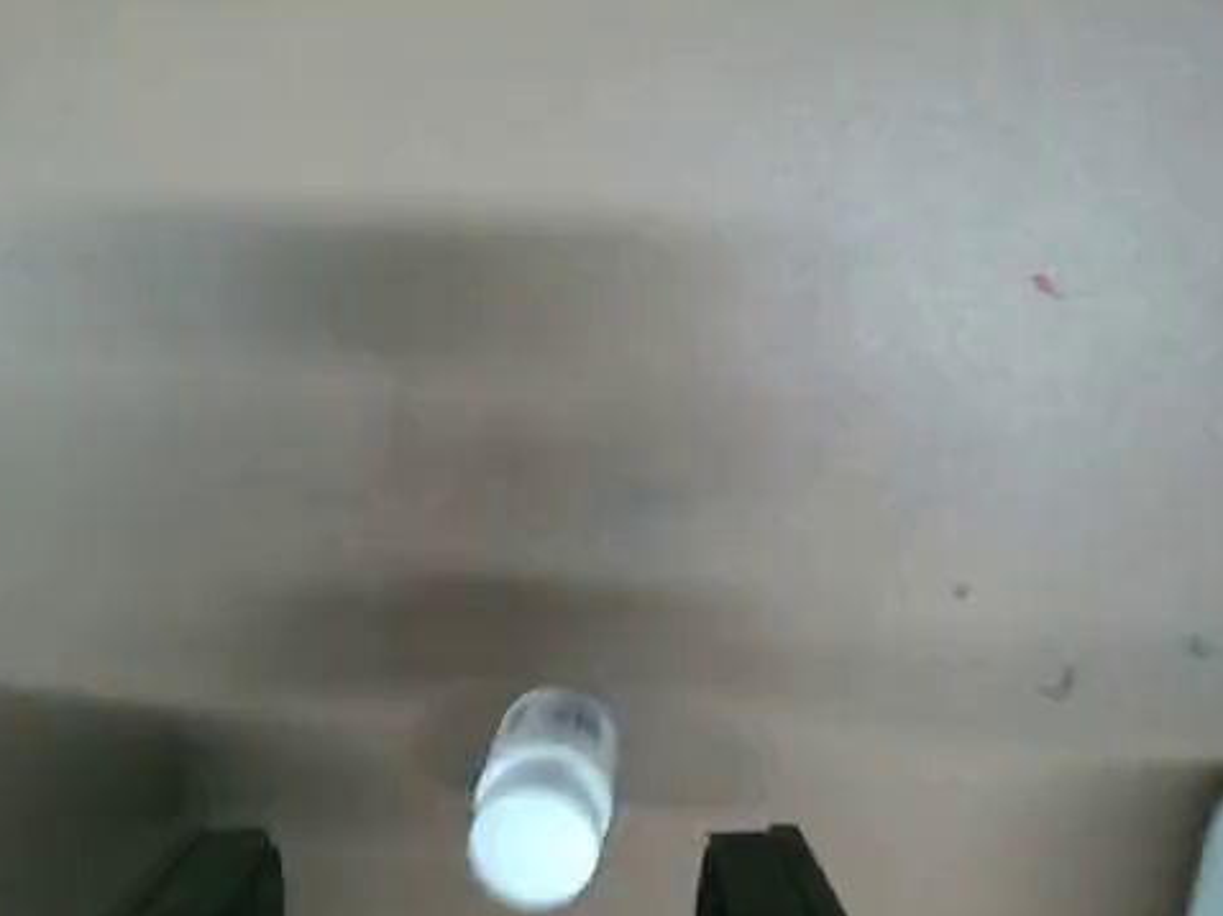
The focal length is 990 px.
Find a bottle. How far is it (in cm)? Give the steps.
Position in the image: (543, 791)
Edges: (474, 792), (614, 808)
Size in pixels = √((614 - 474)² + (808 - 792)²) = 141 px
Actual size ≈ 3.4 cm
Depth = focal length · actual size / size in pixels = 990 · 3.4 / 141 = 23.9 cm
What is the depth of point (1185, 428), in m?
0.26
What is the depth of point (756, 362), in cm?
26.3
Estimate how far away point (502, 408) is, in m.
0.27
